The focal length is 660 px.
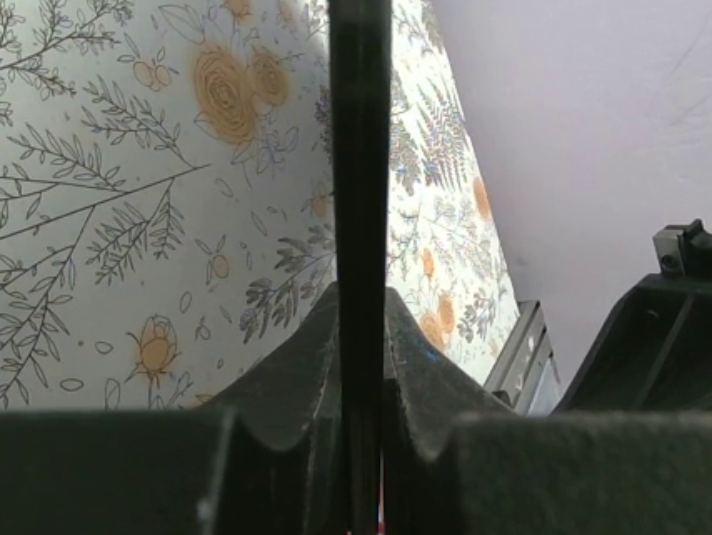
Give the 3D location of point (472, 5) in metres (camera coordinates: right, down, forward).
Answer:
(0.114, -0.255, 0.618)

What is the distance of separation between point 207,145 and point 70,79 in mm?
64

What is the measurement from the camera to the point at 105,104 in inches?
8.53

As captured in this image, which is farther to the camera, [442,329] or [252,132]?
[442,329]

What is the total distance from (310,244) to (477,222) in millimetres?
293

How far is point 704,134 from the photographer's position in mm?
577

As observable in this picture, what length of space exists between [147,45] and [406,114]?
26.1 cm

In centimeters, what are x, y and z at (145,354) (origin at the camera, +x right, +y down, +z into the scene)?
(-6.7, 2.8, 21.4)

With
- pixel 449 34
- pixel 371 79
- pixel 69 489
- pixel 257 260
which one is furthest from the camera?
pixel 449 34

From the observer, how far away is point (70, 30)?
0.209 meters

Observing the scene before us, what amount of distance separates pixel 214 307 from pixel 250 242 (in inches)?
1.50

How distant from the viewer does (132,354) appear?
0.209m

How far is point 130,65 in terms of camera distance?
230 millimetres

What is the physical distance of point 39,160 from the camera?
19.0 cm

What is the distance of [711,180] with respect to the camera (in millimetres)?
589

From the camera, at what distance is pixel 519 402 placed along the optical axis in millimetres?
574

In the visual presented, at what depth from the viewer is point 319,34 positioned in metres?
0.370

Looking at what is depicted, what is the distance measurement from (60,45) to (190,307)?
9.7 cm

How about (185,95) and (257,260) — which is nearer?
(185,95)

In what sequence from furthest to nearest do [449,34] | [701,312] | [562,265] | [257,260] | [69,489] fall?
[562,265] > [449,34] > [257,260] > [701,312] > [69,489]

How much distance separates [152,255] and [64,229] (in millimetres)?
35

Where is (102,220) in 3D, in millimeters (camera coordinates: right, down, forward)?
(-80, -15, 207)

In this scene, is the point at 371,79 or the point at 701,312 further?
the point at 701,312
